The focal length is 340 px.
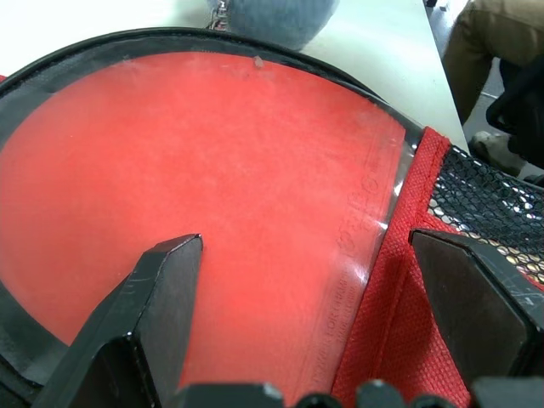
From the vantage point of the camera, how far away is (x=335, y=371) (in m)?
0.086

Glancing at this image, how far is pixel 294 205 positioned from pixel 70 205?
7.2 cm

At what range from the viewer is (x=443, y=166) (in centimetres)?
12.5

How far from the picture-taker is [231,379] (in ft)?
0.267

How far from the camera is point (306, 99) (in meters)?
0.148

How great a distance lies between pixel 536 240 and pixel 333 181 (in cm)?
7.3

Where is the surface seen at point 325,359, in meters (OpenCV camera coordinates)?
(0.014, 0.040, 0.086)

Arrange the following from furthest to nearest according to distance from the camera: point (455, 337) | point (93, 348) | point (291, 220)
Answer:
point (291, 220)
point (455, 337)
point (93, 348)

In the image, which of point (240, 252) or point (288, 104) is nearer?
point (240, 252)

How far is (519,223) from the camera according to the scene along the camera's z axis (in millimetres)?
116

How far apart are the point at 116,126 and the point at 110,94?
0.017m

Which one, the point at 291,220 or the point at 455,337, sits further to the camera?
the point at 291,220

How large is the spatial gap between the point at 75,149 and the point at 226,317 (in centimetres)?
7.8

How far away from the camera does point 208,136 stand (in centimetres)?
12.8

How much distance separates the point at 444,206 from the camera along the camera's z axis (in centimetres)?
11.5

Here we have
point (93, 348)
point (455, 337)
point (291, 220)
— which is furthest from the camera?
point (291, 220)

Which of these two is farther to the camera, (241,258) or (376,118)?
(376,118)

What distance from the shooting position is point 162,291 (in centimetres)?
7.2

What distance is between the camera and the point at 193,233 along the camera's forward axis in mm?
106

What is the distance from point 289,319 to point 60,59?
0.130m

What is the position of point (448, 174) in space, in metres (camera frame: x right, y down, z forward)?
(0.067, -0.012, 0.125)

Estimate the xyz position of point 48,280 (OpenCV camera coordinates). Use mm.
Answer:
(-60, 20, 89)
